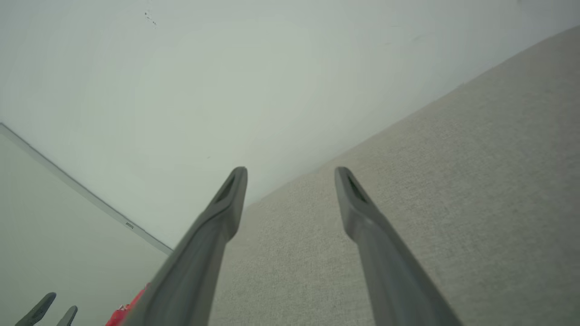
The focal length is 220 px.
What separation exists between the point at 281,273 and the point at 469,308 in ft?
0.69

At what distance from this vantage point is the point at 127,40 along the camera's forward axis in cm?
57.1

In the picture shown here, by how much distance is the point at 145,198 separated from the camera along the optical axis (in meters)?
0.89

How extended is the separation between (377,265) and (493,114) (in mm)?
318

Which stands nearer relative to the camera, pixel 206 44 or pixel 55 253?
pixel 206 44

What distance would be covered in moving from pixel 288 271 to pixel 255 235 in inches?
5.75

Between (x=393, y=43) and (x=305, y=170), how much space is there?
40.3 centimetres

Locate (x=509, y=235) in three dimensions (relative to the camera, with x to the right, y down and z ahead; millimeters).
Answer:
(176, 60, 167)

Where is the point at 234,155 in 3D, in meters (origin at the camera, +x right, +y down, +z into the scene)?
(-0.174, -0.015, 0.715)

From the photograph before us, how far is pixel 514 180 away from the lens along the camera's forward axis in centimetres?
19.3

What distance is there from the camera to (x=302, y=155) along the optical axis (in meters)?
0.67

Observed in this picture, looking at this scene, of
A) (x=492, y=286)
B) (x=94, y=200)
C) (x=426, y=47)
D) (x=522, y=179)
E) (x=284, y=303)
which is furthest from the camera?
(x=94, y=200)

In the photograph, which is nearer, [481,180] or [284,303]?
[481,180]

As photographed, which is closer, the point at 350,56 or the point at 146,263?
the point at 350,56

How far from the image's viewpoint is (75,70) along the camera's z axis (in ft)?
2.09

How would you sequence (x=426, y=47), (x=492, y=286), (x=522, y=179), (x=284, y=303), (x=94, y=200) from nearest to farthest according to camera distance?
(x=492, y=286)
(x=522, y=179)
(x=284, y=303)
(x=426, y=47)
(x=94, y=200)

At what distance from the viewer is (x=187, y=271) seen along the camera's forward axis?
0.06 metres

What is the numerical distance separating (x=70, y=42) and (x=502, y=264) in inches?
38.66

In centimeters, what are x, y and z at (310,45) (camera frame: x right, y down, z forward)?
(5.1, -27.1, 51.6)

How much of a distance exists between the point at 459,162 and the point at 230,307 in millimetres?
359

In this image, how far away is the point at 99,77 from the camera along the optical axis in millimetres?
641

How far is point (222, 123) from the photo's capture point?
659 millimetres

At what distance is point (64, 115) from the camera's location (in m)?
0.73
